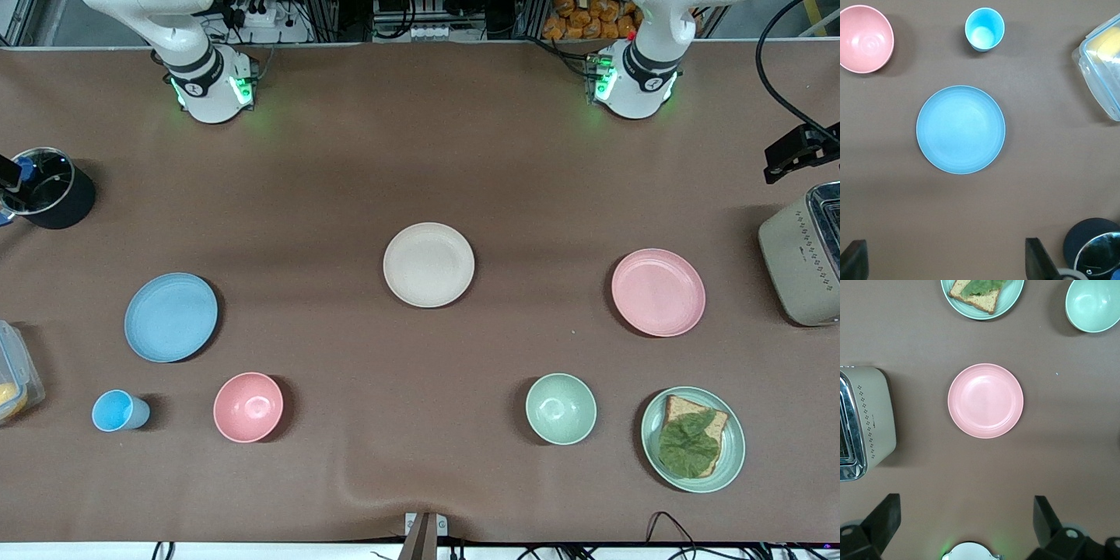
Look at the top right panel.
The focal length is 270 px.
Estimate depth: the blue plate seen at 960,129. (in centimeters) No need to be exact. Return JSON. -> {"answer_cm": 62}
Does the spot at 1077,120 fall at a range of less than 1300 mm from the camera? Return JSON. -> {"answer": true}
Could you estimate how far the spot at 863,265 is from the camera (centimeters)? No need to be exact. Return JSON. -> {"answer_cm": 14}
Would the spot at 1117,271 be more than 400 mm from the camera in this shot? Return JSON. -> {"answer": true}
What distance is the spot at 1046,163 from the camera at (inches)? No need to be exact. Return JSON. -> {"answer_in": 25}
